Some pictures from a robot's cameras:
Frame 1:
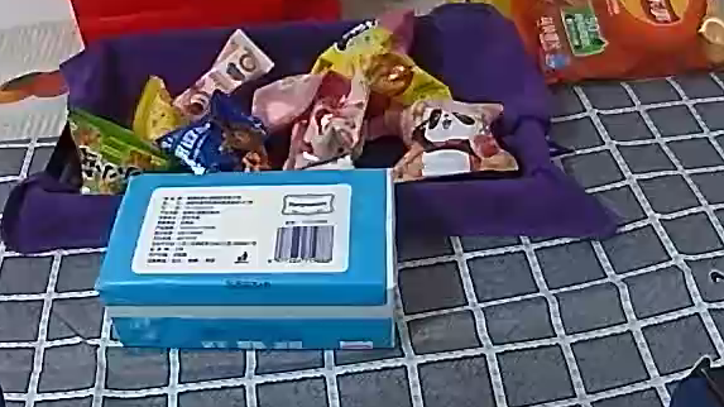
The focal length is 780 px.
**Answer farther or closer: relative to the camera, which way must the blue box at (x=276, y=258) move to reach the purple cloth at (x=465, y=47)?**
farther

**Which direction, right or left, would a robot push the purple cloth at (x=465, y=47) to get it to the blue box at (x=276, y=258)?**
left

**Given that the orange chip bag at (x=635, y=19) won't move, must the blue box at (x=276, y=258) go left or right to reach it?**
right

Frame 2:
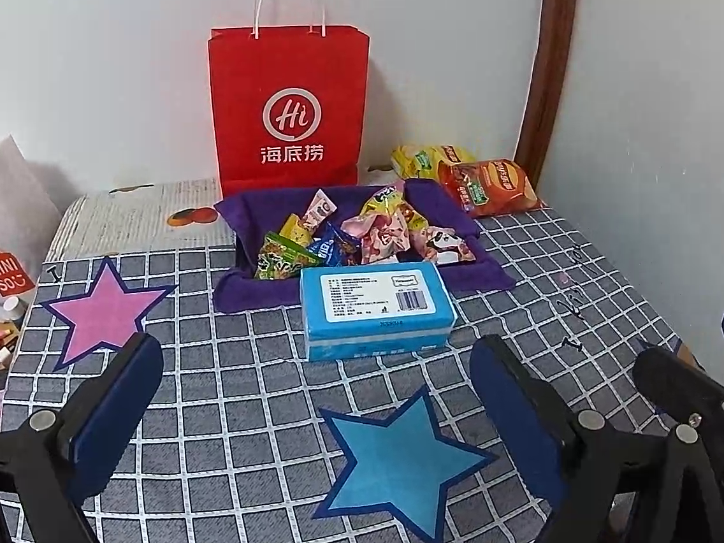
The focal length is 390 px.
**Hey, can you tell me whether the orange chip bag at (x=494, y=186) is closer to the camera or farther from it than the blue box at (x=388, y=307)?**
farther

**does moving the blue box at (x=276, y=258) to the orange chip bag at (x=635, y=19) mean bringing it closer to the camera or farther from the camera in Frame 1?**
farther

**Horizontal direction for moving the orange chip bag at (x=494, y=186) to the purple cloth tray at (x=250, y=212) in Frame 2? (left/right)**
left

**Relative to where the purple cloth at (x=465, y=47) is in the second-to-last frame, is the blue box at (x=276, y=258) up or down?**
down

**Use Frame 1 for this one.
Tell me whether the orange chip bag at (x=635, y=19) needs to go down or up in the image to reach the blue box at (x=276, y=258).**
down

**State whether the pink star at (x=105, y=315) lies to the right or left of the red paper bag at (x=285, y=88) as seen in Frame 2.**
left

